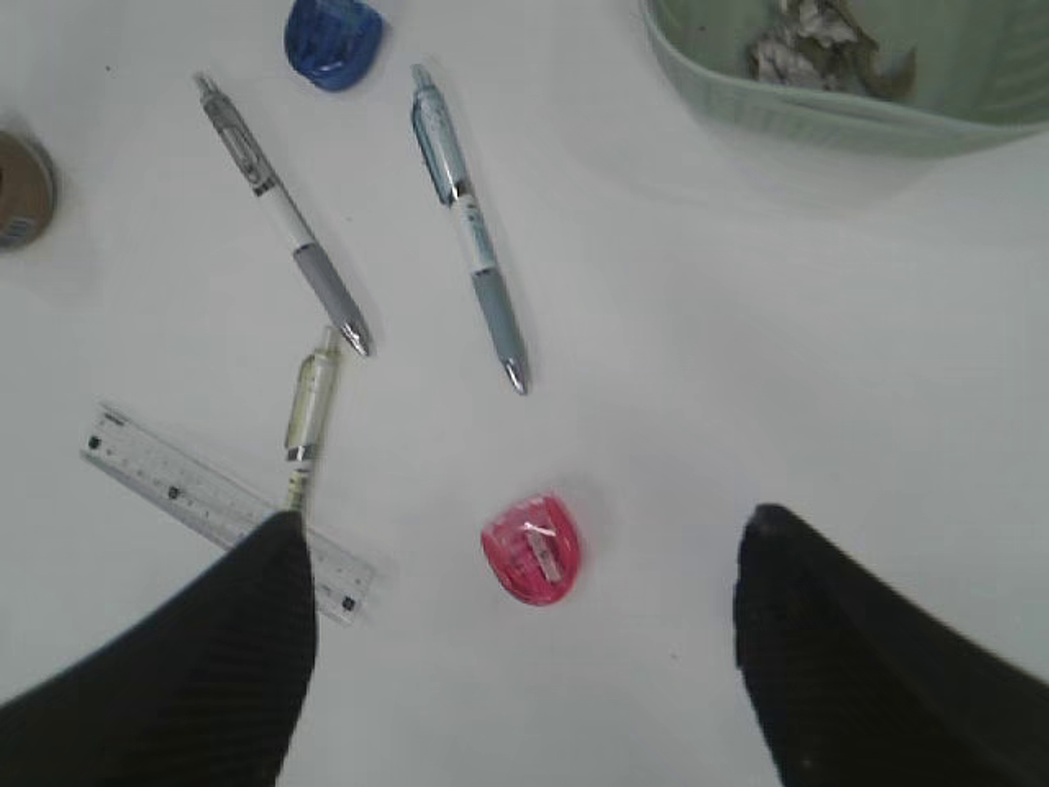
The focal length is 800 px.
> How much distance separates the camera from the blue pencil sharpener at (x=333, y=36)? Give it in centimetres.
Approx. 35.0 centimetres.
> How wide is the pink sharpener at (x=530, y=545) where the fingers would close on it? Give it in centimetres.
Approx. 3.8 centimetres.
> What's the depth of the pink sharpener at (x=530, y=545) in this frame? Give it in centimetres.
Approx. 33.9 centimetres.
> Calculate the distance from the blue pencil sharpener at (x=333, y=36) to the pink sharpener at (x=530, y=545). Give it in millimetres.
Approx. 234 millimetres.
